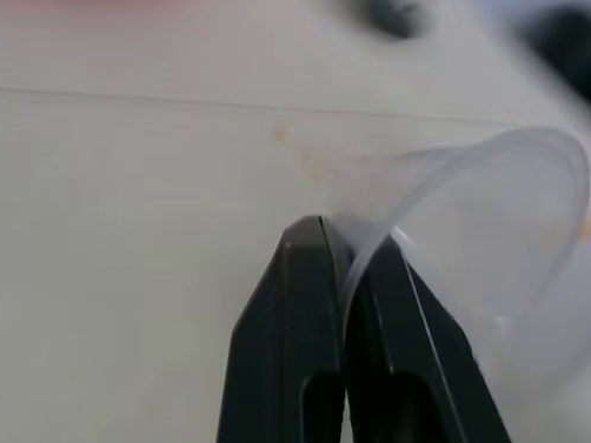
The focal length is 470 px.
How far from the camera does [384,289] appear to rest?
66 millimetres

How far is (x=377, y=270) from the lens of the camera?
0.228 ft

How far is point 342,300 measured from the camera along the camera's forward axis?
0.07 metres

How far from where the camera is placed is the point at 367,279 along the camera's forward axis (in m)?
0.07

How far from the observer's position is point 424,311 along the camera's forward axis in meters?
0.07

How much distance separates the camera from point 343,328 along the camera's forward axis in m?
0.06

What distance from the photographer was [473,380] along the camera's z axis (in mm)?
60

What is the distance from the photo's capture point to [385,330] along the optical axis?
2.43 inches

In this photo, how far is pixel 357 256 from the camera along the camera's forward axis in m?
0.07
